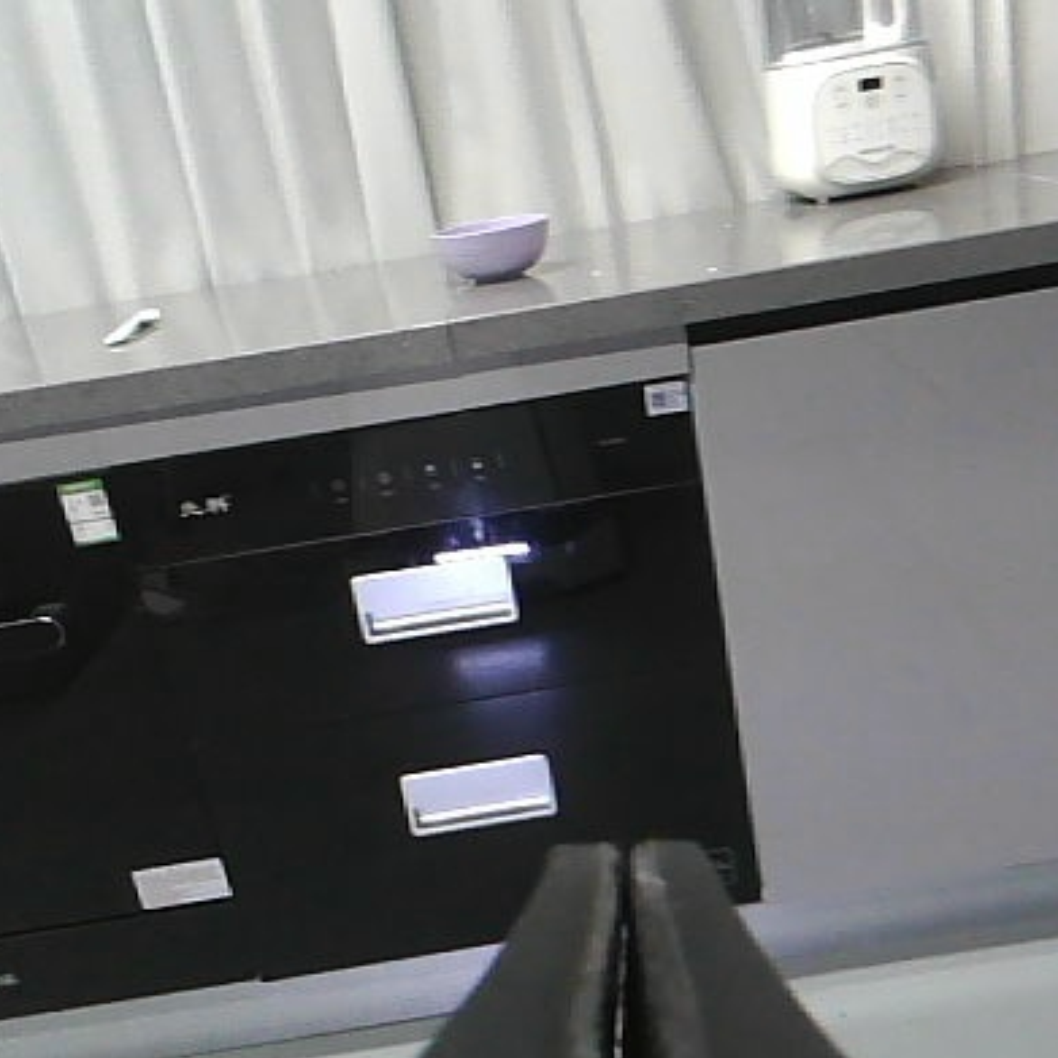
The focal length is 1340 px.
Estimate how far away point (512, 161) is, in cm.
184.6
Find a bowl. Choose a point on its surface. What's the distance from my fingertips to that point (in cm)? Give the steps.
Where the fingertips would meet: pixel (628, 939), depth ≈ 12.0 cm
Bowl: pixel (488, 250), depth ≈ 144.9 cm
Forward = object depth − fingertip depth = 144.9 − 12.0 = 132.9 cm
Right of the fingertips ≈ -15.1 cm
Down from the fingertips ≈ -41.5 cm
Distance = √(forward² + right² + down²) = √(132.9² + (-15.1)² + (-41.5)²) = 140.0 cm
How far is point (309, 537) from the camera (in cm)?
136.4
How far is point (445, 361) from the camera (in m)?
1.29
